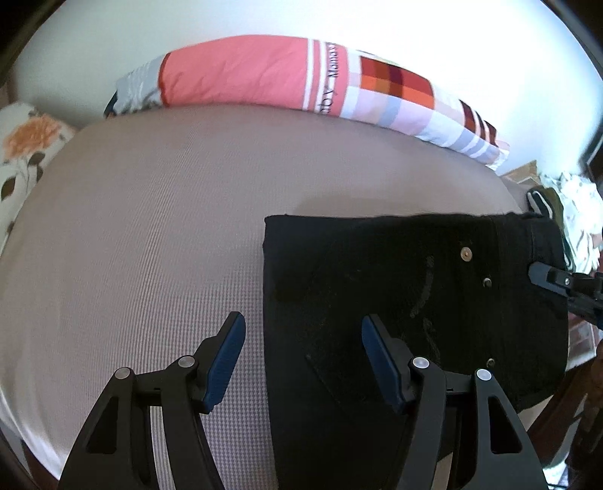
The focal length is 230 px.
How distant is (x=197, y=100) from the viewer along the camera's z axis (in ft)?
1.12

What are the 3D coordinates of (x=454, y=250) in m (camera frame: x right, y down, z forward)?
(0.124, -0.005, 0.159)

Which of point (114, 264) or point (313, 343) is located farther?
point (114, 264)

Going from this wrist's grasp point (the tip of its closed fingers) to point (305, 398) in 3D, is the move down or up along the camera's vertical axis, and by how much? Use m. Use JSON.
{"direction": "down", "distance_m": 0.055}

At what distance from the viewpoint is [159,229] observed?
0.20 metres

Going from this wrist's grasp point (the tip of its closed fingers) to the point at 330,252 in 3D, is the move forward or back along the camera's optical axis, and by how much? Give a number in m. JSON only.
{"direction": "forward", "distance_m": 0.036}

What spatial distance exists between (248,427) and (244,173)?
0.26m

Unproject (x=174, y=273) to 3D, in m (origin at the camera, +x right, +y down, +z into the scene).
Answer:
(-0.114, 0.016, 0.183)

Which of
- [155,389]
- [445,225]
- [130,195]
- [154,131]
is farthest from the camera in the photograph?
[154,131]

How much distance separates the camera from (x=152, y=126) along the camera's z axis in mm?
299

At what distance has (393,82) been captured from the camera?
0.32m

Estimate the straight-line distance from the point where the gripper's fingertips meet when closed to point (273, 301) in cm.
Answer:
3.4

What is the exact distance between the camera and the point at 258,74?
31.4cm

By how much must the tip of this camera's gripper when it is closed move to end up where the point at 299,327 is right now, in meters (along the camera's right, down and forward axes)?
(-0.002, 0.013, 0.017)

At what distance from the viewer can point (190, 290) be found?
17.8cm

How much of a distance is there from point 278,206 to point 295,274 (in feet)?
0.35

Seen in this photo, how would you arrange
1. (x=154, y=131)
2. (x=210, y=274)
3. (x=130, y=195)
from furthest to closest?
(x=154, y=131), (x=130, y=195), (x=210, y=274)

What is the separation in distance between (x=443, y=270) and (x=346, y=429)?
5.27 inches

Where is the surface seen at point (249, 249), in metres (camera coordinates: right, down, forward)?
(-0.049, -0.006, 0.210)

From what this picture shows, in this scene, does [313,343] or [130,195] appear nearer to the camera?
[313,343]

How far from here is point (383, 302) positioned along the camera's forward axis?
0.490 feet

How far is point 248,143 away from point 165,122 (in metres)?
0.18

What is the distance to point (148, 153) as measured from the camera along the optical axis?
25.9 cm

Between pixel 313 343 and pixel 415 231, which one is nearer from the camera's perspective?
pixel 313 343

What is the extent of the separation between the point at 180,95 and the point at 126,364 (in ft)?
1.49

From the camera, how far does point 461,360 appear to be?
129mm

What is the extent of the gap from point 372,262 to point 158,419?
204 mm
